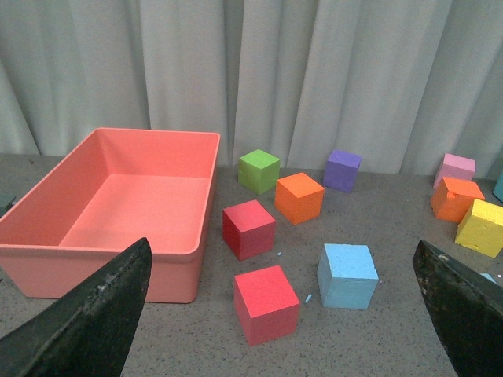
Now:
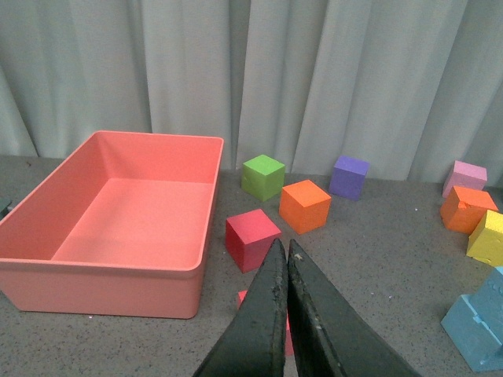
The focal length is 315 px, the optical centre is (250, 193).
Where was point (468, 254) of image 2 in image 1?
[457, 242]
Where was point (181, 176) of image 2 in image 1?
[180, 171]
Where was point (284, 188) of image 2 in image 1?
[279, 181]
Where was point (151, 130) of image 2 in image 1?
[150, 127]
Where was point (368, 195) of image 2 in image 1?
[361, 188]
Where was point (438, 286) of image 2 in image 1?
hidden
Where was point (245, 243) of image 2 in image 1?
[241, 231]
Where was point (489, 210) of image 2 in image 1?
[476, 199]
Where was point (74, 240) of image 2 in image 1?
[77, 232]
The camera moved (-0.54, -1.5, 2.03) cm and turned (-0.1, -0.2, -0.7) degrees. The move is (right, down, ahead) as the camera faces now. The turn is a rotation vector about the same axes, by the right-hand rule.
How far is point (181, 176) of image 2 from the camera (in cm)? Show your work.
In image 1: (180, 171)
Lens distortion: small
Corrected for the turn = (180, 171) rotated by (0.1, 0.2, 0.7) degrees = (181, 170)
Parallax in y = 170 - 176 = -6 px, too small to triangulate
Depth ≈ 64.9 cm
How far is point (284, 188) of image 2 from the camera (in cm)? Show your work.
In image 1: (279, 181)
Lens distortion: small
Corrected for the turn = (279, 181) rotated by (0.1, 0.2, 0.7) degrees = (280, 181)
Parallax in y = 181 - 188 = -7 px, too small to triangulate
Depth ≈ 55.3 cm
